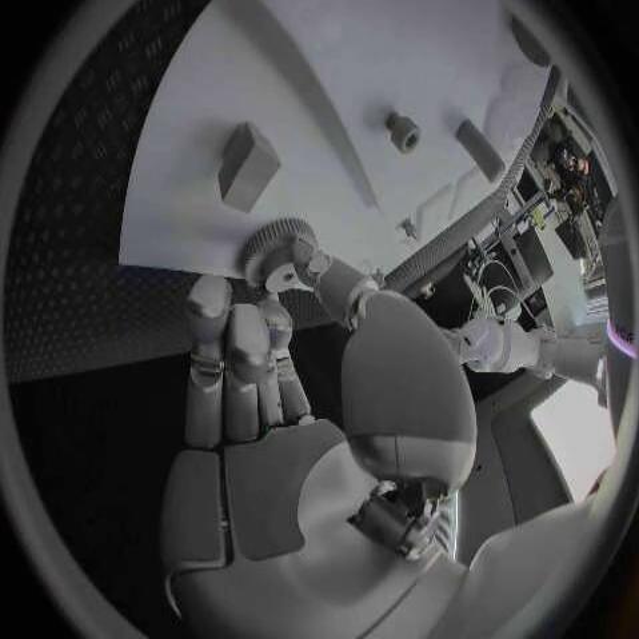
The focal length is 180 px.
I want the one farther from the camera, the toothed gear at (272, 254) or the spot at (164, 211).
The toothed gear at (272, 254)

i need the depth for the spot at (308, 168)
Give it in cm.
About 8.7 centimeters

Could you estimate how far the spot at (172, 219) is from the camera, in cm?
About 6.8 centimeters

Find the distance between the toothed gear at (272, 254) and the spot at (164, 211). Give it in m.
About 0.069 meters

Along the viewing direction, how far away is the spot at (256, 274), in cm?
About 12.3 centimeters

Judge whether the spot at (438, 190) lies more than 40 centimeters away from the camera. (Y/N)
N

